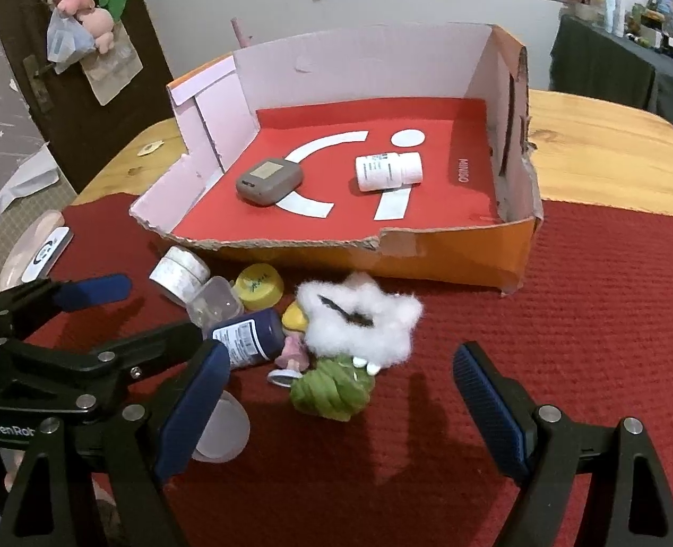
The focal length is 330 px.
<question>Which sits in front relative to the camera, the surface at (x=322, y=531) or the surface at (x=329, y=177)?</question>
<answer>The surface at (x=322, y=531), I think.</answer>
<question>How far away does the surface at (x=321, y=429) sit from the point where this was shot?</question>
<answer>145 mm, roughly.</answer>
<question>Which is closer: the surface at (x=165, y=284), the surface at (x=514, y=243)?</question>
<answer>Going with the surface at (x=514, y=243).</answer>
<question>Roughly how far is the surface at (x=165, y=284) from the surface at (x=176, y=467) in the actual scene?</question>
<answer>146 mm or so.</answer>
